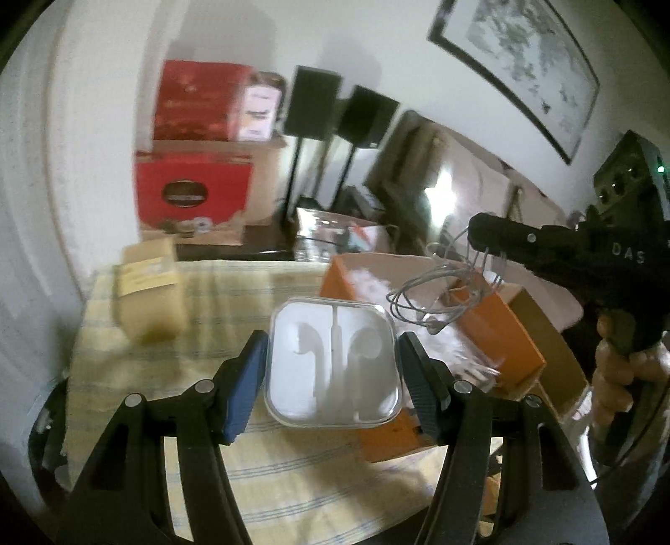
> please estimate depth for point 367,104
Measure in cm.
76.2 cm
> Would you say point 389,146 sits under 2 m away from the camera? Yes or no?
Yes
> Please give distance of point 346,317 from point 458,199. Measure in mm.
1039 mm
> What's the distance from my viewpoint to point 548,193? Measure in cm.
149.3 cm
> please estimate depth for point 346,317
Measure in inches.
4.7 in
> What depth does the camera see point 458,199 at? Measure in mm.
963 mm
